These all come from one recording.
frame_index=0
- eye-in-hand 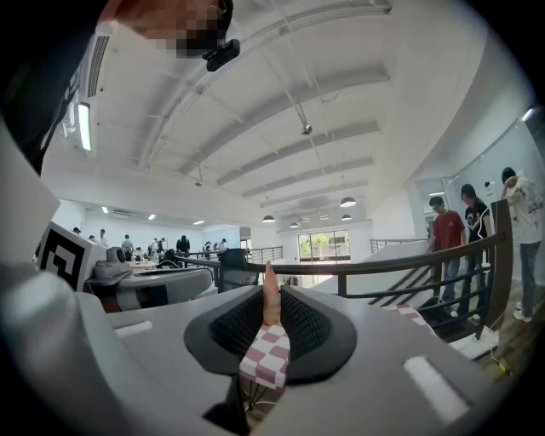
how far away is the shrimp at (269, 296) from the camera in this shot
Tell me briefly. 0.1 meters, roughly.
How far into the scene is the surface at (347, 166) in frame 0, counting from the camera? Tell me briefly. Maybe 3.6 meters.
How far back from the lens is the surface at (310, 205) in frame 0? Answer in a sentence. The surface at (310, 205) in frame 0 sits about 6.0 meters away.
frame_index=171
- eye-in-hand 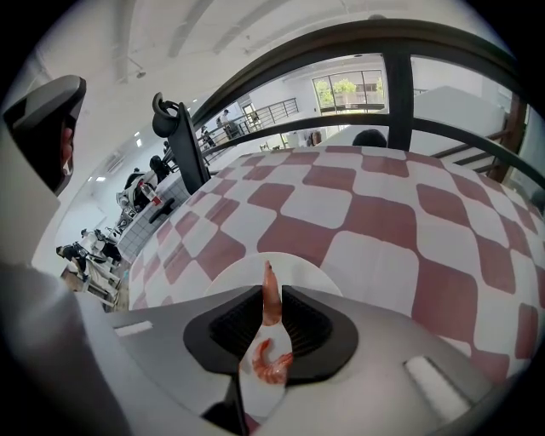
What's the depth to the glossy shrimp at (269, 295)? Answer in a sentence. It's 0.1 meters away.
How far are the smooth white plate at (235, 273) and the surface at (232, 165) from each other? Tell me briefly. approx 0.4 meters
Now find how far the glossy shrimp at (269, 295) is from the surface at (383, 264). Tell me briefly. Just about 0.1 meters.
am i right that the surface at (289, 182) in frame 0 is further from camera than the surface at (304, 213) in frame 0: no
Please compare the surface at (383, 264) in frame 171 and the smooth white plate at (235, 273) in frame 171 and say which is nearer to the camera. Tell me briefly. Should be the surface at (383, 264) in frame 171.
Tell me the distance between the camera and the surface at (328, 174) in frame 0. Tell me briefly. About 3.9 meters.
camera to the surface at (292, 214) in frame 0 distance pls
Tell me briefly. 6.5 meters.
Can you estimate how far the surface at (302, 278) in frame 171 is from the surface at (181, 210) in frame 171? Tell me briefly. roughly 0.4 meters
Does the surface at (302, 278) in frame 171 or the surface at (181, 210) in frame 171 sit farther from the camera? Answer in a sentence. The farther one is the surface at (181, 210) in frame 171.
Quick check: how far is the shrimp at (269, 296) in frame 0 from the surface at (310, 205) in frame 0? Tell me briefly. Around 6.2 meters.
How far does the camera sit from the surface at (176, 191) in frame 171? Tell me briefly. Looks like 0.8 meters.
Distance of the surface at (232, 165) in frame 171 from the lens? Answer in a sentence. The surface at (232, 165) in frame 171 sits about 0.4 meters away.
